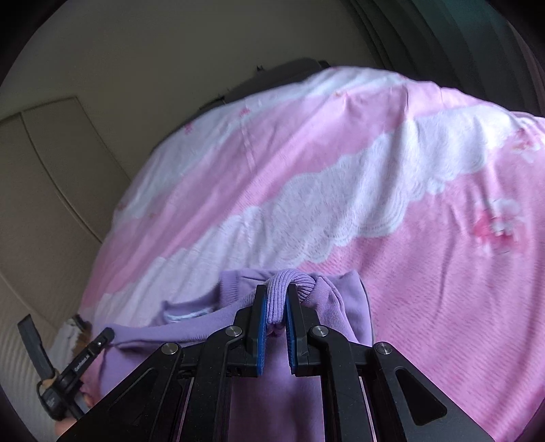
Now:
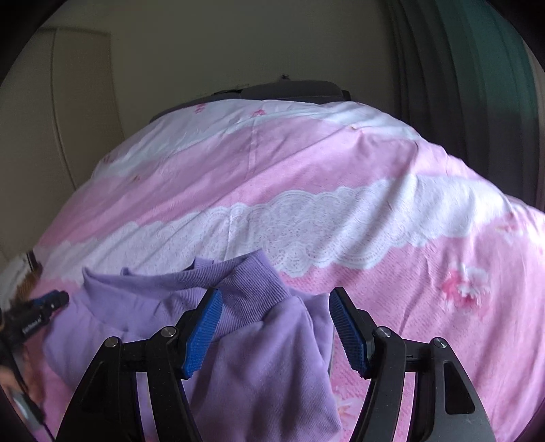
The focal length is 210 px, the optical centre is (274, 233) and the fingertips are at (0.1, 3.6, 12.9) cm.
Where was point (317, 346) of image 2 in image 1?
[353, 331]
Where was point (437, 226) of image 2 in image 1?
[452, 166]
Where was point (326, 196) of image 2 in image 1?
[330, 171]
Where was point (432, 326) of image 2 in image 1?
[474, 277]
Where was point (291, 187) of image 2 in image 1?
[294, 173]
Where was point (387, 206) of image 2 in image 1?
[393, 161]
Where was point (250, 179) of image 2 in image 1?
[253, 180]
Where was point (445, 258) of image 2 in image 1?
[469, 198]
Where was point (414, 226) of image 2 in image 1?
[428, 173]
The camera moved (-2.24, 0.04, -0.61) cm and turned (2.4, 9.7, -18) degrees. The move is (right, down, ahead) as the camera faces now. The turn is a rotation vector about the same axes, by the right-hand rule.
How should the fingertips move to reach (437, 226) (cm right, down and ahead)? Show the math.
In image 1: (452, 166)
Lens distortion: too large to triangulate
Depth by eye ~ 20.5 cm
Right of the camera ~ 20.7 cm
Down from the camera ~ -0.8 cm
From the fingertips = (right, down, depth) - fingertips = (20.7, -0.8, 20.5) - (0.1, 3.6, 12.9) = (20.6, -4.4, 7.6) cm
Between the fingers? no
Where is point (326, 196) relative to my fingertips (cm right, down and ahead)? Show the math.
In image 1: (330, 171)
Lens distortion: too large to triangulate
Depth by eye ~ 27.9 cm
Right of the camera ~ 7.2 cm
Down from the camera ~ -5.1 cm
From the fingertips = (right, down, depth) - fingertips = (7.2, -5.1, 27.9) - (0.1, 3.6, 12.9) = (7.1, -8.7, 15.0) cm
Between the fingers? no
